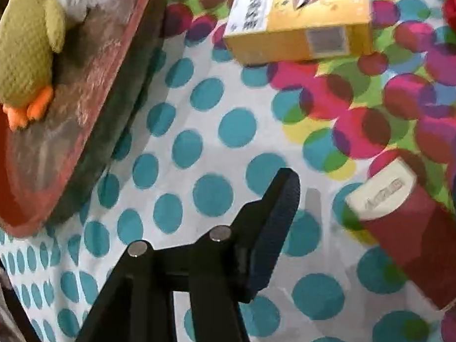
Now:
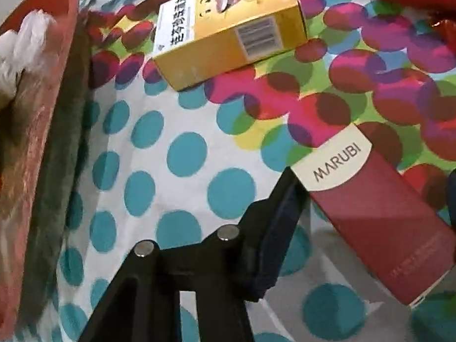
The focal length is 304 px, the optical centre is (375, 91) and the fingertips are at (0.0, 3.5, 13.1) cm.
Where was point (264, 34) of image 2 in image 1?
[332, 38]
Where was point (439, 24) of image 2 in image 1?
out of view
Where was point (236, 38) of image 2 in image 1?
[305, 36]
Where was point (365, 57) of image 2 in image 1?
[420, 85]
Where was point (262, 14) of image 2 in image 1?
[333, 22]
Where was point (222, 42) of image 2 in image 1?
[291, 37]
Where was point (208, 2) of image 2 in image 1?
out of view
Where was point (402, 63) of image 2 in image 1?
[452, 100]
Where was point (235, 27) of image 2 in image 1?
[306, 28]
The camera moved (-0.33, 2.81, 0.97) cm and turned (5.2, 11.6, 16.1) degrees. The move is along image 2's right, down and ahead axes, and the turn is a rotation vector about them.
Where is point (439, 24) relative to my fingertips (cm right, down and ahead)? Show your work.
In image 1: out of view, so can't triangulate
Depth by eye: about 16.5 cm
Right of the camera = (x - centre x) * depth / focal length = (439 - 375) * 16.5 / 304 = 3.5 cm
Down from the camera = (y - centre y) * depth / focal length = (24 - 91) * 16.5 / 304 = -3.6 cm
Offset = (right, down, depth) - fingertips = (3.5, -3.6, 16.5) - (0.0, 3.5, 13.1) = (3.5, -7.1, 3.4) cm
If I closed now, would that point be between the fingertips? no
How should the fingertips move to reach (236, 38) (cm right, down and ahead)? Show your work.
In image 1: (305, 36)
Lens distortion: too large to triangulate
Depth by eye: about 14.3 cm
Right of the camera: about -7.1 cm
Down from the camera: about -2.7 cm
Offset = (right, down, depth) - fingertips = (-7.1, -2.7, 14.3) - (0.0, 3.5, 13.1) = (-7.1, -6.2, 1.2) cm
If I closed now, would that point be between the fingertips? no
